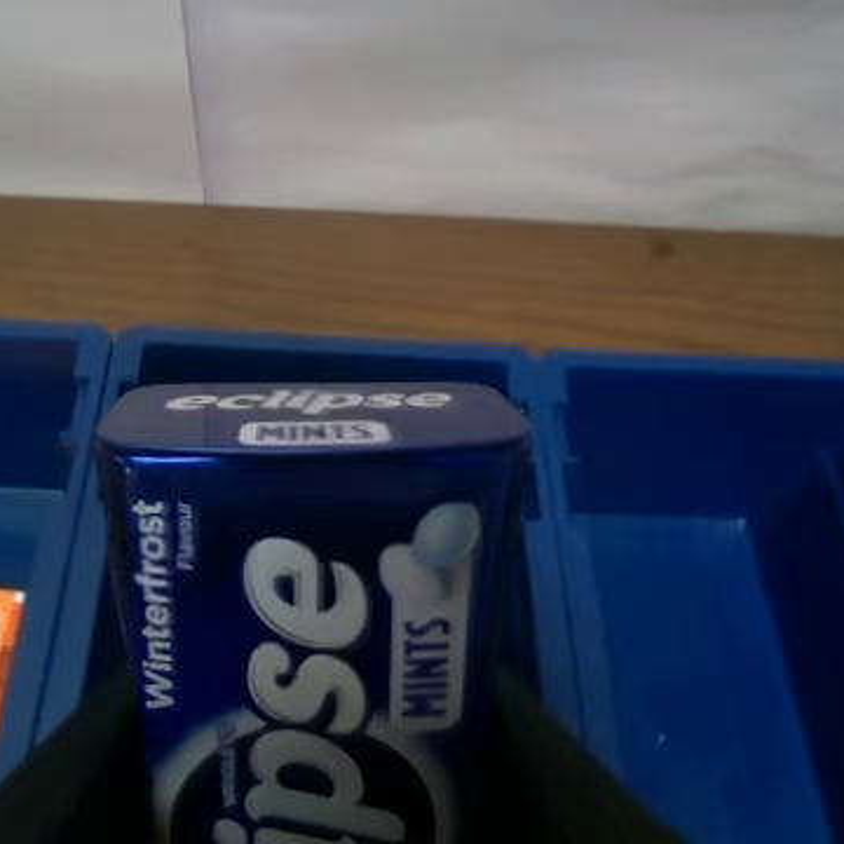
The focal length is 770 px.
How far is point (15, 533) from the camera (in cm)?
23.6
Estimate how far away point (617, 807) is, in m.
0.061
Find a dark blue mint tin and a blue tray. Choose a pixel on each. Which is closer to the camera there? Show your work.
Dark blue mint tin: pixel (310, 634), depth ~ 6.9 cm
Blue tray: pixel (756, 411), depth ~ 19.8 cm
Depths: 6.9 < 19.8
Closer: dark blue mint tin
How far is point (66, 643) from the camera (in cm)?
14.5
